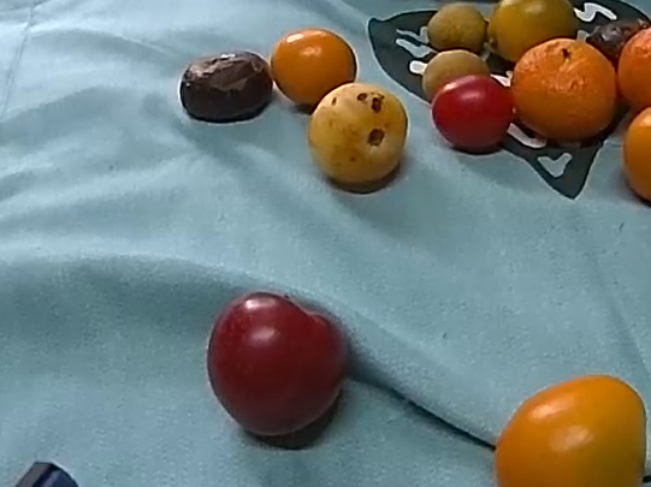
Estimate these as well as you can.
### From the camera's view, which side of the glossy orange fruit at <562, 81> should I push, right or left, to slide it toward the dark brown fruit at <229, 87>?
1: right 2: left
1

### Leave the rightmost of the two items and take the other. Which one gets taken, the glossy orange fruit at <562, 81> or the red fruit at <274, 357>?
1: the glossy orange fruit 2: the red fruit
2

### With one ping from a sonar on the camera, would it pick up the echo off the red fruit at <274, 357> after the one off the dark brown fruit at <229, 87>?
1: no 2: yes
1

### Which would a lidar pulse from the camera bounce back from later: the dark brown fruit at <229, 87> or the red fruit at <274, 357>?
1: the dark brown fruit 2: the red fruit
1

